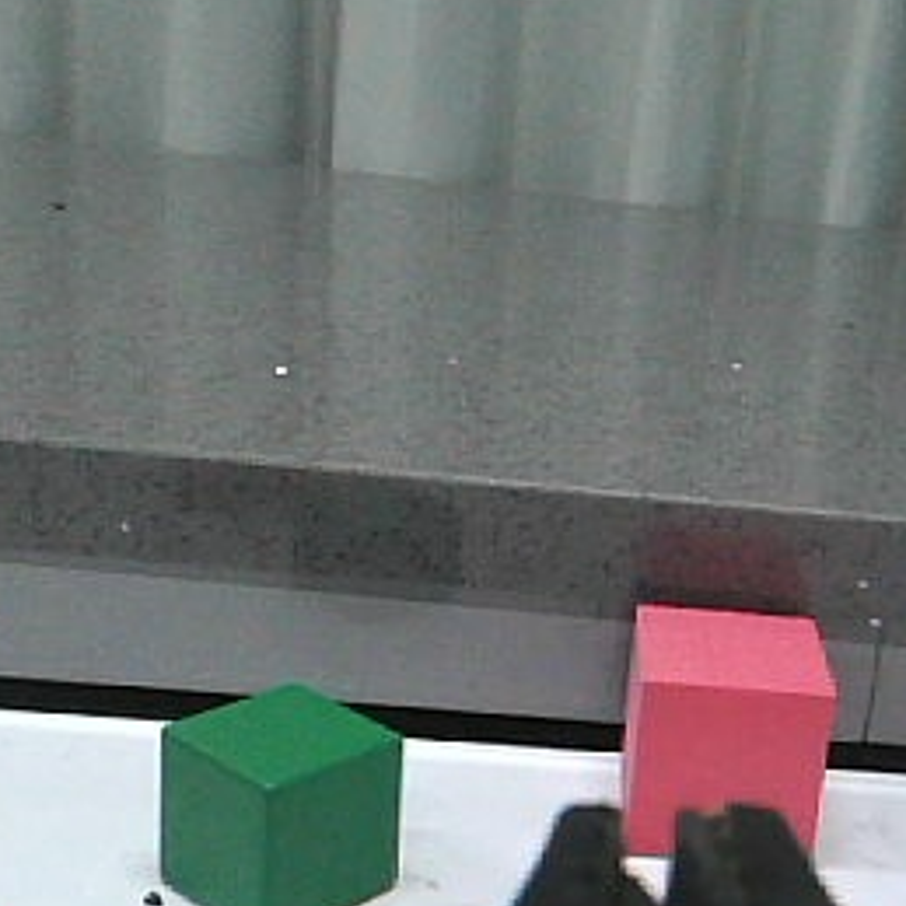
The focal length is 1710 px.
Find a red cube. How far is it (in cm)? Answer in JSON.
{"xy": [729, 718], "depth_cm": 51.1}
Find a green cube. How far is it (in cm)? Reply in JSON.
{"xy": [278, 834], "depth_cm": 45.1}
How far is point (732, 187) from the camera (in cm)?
119.4
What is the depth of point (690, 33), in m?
1.135
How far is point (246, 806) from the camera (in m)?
0.449
